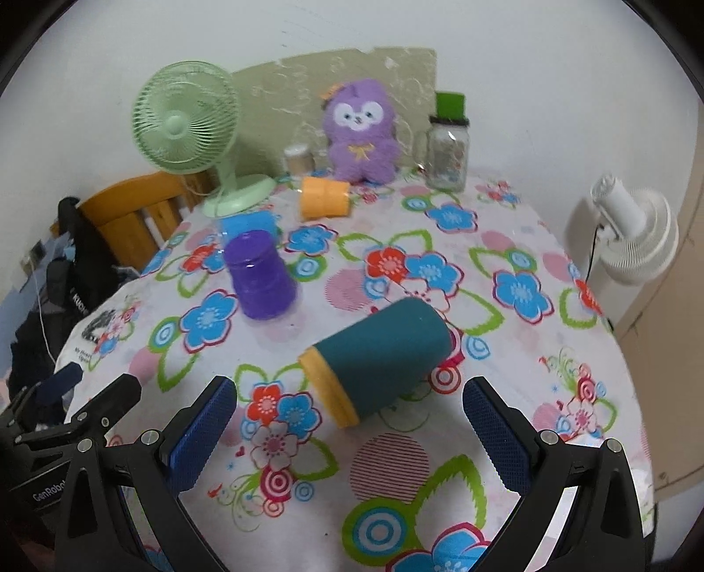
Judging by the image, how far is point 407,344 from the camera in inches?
7.31

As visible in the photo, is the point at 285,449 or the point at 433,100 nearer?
the point at 285,449

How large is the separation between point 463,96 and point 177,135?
473mm

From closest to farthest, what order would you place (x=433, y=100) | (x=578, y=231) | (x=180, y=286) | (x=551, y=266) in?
(x=551, y=266) → (x=180, y=286) → (x=433, y=100) → (x=578, y=231)

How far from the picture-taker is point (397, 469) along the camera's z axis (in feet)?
0.561

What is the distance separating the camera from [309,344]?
0.845 feet

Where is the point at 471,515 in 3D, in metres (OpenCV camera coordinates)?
(0.088, 0.155, 0.136)

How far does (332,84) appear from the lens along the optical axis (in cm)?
42.9

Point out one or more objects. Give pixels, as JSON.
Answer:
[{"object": "white fan", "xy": [629, 233]}]

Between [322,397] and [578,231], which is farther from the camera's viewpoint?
[578,231]

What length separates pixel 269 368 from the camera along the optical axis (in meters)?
0.243

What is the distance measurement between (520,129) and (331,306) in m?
0.599

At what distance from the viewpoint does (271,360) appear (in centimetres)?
25.0

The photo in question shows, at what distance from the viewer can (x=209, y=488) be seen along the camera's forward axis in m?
0.163

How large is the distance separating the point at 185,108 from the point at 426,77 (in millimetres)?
459

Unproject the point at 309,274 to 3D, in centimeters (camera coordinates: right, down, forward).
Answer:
(-4.9, -3.2, 32.8)

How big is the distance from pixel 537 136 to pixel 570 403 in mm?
608

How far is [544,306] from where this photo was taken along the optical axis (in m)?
0.254
